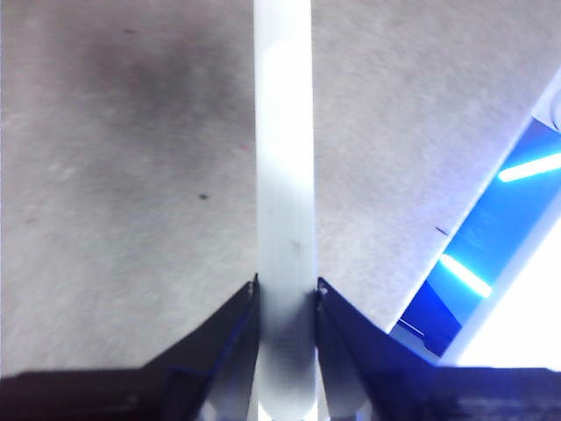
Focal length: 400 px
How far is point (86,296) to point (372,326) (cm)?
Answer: 24.5
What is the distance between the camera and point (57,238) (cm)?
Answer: 27.9
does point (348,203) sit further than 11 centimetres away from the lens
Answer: Yes
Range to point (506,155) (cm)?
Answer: 25.4
